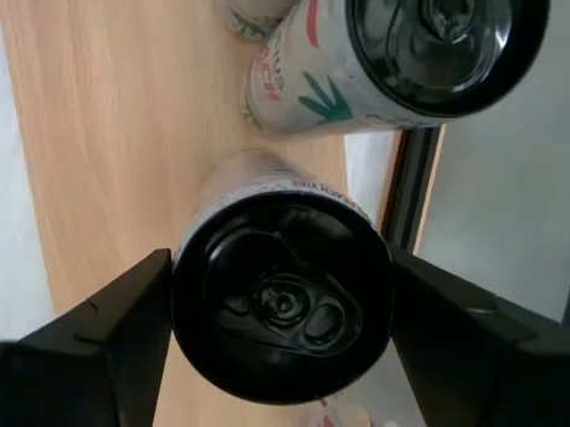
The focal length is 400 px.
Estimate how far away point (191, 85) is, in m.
0.239
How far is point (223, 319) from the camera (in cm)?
9.4
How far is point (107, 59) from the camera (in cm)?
23.0
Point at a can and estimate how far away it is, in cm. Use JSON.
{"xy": [281, 291], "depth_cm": 9.3}
